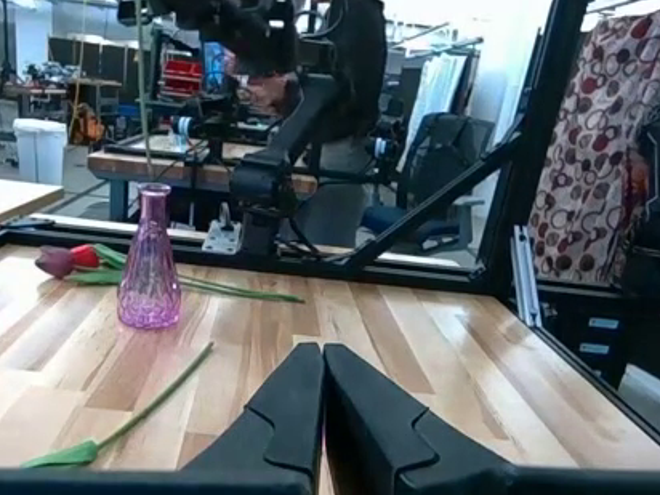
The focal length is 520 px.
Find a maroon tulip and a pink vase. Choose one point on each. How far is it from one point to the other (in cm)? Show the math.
Maroon tulip: at (56, 265), depth ≈ 64.9 cm
Pink vase: at (149, 289), depth ≈ 53.7 cm
Difference across the image ≈ 14.7 cm
Depth difference = 64.9 - 53.7 = 11.2 cm
Straight-line distance = √(difference across the image² + depth difference²) = √(14.7² + 11.2²) = 18.5 cm
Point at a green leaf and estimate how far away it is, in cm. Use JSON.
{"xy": [80, 454], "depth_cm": 35.5}
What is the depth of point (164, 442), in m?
0.38
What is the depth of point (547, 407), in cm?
48.9
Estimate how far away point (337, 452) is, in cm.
8.8
